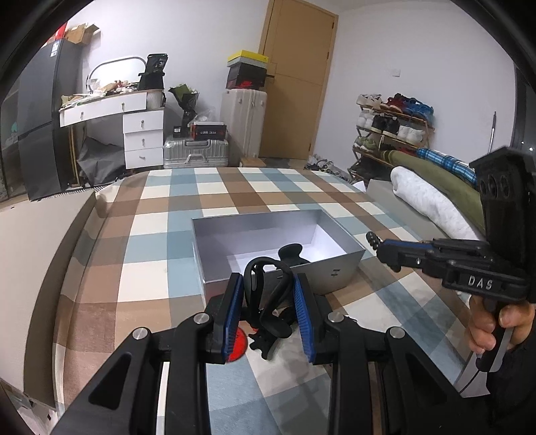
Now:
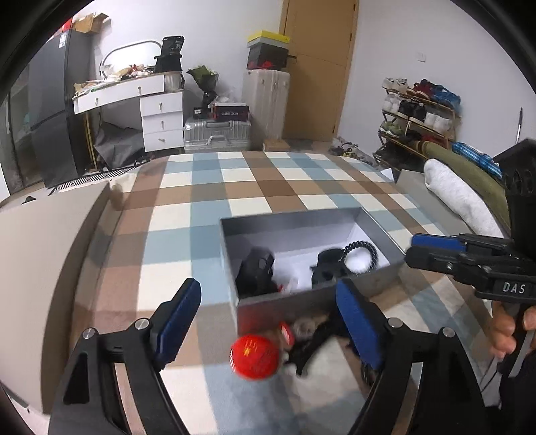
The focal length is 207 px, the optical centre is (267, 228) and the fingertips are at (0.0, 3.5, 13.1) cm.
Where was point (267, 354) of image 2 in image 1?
[233, 338]
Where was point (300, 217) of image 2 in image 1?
[264, 219]
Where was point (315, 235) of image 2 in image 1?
[279, 236]
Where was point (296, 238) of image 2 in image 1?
[263, 238]
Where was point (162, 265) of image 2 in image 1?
[142, 263]
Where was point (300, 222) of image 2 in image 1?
[265, 223]
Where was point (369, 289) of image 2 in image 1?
[329, 283]
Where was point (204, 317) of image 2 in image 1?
[177, 307]
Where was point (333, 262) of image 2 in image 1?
[293, 258]
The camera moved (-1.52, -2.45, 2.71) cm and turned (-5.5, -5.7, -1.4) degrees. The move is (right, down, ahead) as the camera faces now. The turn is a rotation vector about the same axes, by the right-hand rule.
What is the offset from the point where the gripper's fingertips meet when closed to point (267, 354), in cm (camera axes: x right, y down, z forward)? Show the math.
Same point in image 1: (233, 338)
Lens distortion: too large to triangulate
Depth ~ 15.5 cm
Right of the camera ~ -0.1 cm
Down from the camera ~ 10.9 cm
Offset = (right, down, depth) - fingertips = (-0.1, 10.9, 15.5) - (0.0, 3.5, 13.1) = (-0.1, 7.4, 2.4) cm
Is that point where the fingertips would close? no
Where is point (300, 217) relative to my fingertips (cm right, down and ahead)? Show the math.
Same point in image 1: (264, 219)
Lens distortion: small
Corrected for the turn = (264, 219) rotated by (5.5, 5.7, 1.4) degrees = (285, 199)
Shift in y = 199 - 217 = -18 px
Pixels from centre = 199 - 228 = -29 px
Depth = (focal length * move down - pixels from centre * move ahead) / shift = (207 * (-2.45) - (-29) * 2.71) / (-18) = (-507.15 - (-78.59)) / (-18) = -428.56 / (-18) = 23.8 cm
Right of the camera = (x - centre x) * depth / focal length = (300 - 267) * 23.8 / 207 = 3.8 cm
Down from the camera = (y - centre y) * depth / focal length = (217 - 228) * 23.8 / 207 = -1.3 cm
Offset = (right, down, depth) - fingertips = (3.8, -1.3, 23.8) - (0.0, 3.5, 13.1) = (3.8, -4.8, 10.7) cm
Is that point where the fingertips would close? no
